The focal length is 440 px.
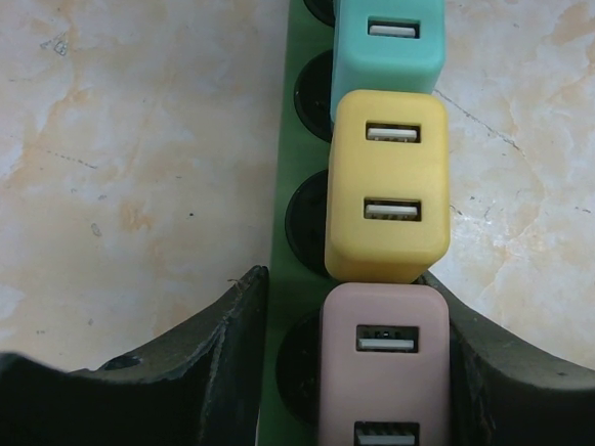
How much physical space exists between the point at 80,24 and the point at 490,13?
0.19 m

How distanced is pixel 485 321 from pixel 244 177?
0.373 feet

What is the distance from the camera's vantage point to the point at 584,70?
0.19 metres

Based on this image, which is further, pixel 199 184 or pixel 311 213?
pixel 199 184

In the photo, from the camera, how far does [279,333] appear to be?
0.13 meters

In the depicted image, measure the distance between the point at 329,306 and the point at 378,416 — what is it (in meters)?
0.02

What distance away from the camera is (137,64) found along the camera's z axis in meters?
0.20

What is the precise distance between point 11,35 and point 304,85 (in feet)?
0.47

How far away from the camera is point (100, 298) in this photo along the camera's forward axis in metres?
0.17

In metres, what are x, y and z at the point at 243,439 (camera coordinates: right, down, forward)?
(-0.012, 0.049, 0.101)

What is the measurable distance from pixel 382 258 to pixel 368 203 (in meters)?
0.01

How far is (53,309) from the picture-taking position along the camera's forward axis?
0.559 feet

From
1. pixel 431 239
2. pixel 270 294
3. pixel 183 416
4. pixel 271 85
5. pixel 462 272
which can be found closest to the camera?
pixel 183 416

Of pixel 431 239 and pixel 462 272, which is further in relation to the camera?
pixel 462 272

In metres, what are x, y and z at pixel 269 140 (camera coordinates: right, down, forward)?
(-0.011, -0.034, 0.185)

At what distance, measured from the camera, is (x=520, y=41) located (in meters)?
0.19

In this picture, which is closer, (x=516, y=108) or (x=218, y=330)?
(x=218, y=330)

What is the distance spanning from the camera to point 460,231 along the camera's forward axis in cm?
17.1

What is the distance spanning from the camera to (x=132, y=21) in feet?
0.67

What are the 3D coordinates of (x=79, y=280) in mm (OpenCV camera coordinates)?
(-81, 22, 173)

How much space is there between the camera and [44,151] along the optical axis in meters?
0.19

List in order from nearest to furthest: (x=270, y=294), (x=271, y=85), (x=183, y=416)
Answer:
(x=183, y=416) → (x=270, y=294) → (x=271, y=85)

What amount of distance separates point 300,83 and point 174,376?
0.361 ft
